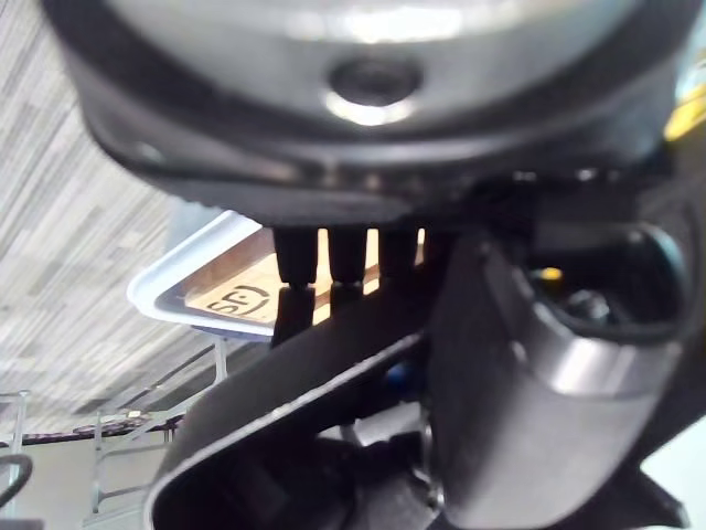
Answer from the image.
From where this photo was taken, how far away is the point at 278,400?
Around 76 mm.

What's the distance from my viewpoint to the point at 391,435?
Around 79 mm.

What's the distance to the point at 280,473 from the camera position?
Around 81 mm.

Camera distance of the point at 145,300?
Around 357 mm.

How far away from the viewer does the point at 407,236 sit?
Around 114 mm.

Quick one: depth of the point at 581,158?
Around 47 mm.

